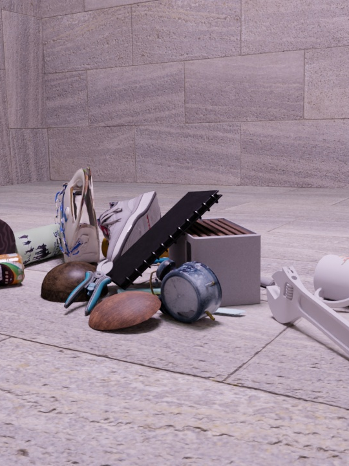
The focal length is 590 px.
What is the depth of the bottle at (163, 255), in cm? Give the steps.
Edge pixels: (101, 245), (168, 257)
Actual size: about 15.4 cm
Size in pixels = sqrt((168 - 101)^2 + (257 - 245)^2) = 68 px
Distance = focal length * actual size / size in pixels = 590 * 15.4 / 68 = 133.6 cm
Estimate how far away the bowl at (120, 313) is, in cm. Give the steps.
Edge pixels: (88, 322), (160, 301)
Actual size: about 11.4 cm
Size in pixels = sqrt((160 - 88)^2 + (322 - 301)^2) = 75 px
Distance = focal length * actual size / size in pixels = 590 * 11.4 / 75 = 89.7 cm
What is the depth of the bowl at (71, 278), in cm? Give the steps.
Edge pixels: (40, 296), (88, 296)
Actual size: about 8.6 cm
Size in pixels = 88 - 40 = 48 px
Distance = focal length * actual size / size in pixels = 590 * 8.6 / 48 = 105.7 cm
